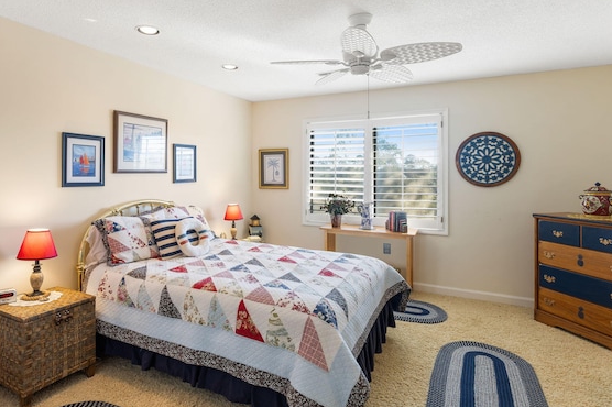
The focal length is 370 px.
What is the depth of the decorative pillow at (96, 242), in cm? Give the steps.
Edges: (93, 224), (93, 264)
True size ≈ 33.8 cm
Size in pixels = 264 − 224 = 40 px
Distance = focal length × true size ÷ size in pixels = 370 × 33.8 ÷ 40 = 312.6 cm
